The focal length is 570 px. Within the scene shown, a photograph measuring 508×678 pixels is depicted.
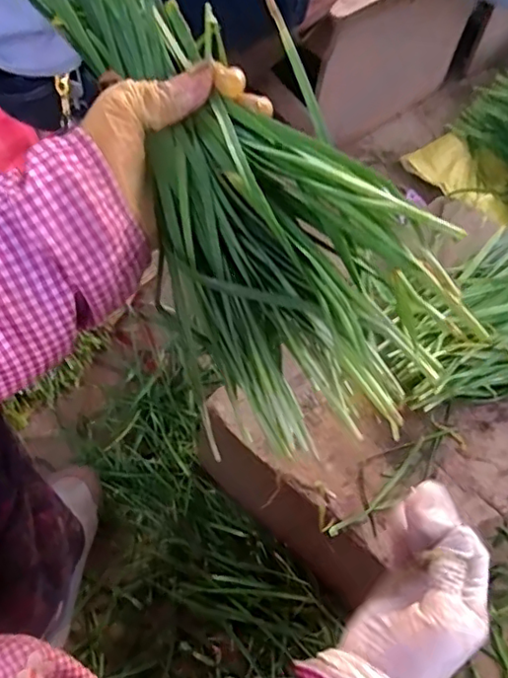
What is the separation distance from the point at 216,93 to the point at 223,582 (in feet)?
1.782

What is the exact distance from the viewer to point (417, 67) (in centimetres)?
112.2

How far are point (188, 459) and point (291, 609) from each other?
0.762 feet

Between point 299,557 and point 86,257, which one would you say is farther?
point 299,557

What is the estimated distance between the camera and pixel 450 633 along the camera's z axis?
1.034ft

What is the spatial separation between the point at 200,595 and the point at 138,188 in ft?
1.681

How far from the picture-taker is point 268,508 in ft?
2.369

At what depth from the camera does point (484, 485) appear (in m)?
0.566

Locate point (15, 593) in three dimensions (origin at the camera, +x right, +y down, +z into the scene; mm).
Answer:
(-219, 233, 469)

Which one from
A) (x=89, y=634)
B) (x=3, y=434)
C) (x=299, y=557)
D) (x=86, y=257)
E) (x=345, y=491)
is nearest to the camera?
(x=86, y=257)

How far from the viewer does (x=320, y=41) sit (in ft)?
2.974

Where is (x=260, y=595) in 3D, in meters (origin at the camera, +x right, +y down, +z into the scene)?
(0.008, 0.317, 0.653)

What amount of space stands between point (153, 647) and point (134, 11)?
2.002ft

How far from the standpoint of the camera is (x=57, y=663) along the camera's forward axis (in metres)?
0.360

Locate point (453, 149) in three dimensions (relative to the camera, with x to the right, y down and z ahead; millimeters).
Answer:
(351, -323, 1128)

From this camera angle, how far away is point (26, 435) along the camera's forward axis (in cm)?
74.8

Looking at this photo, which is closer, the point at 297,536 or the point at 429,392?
the point at 429,392

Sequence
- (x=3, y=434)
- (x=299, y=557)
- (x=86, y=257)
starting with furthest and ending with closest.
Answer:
(x=299, y=557)
(x=3, y=434)
(x=86, y=257)

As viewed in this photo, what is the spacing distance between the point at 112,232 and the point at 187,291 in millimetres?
57

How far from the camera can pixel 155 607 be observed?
64.5 centimetres

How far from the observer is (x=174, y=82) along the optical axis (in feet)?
1.090

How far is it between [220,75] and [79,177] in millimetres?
98

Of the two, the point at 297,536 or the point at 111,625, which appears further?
the point at 297,536
